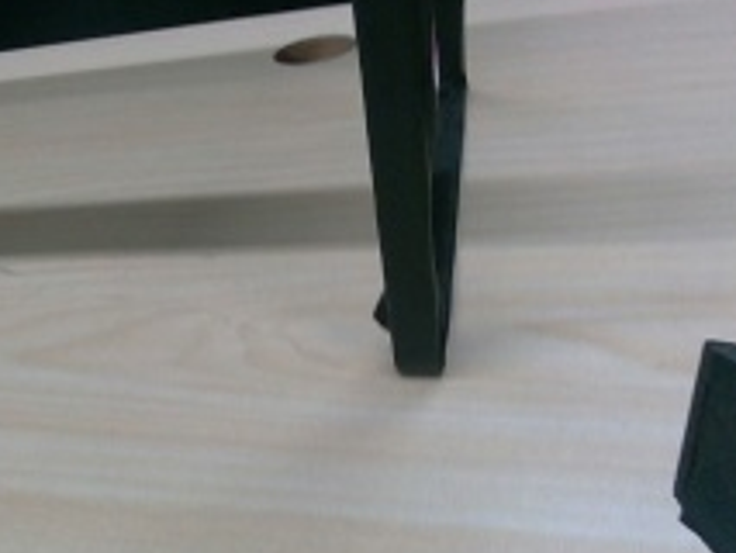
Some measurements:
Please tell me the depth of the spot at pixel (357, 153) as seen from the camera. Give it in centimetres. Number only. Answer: 32.5
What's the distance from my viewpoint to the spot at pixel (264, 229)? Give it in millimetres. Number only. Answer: 282
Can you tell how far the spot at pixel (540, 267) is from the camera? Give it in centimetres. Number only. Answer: 24.3
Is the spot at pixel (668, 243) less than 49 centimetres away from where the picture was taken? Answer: yes
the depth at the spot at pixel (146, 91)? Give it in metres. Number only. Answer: 0.434
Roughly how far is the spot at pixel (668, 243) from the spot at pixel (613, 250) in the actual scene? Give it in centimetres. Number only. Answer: 1.6
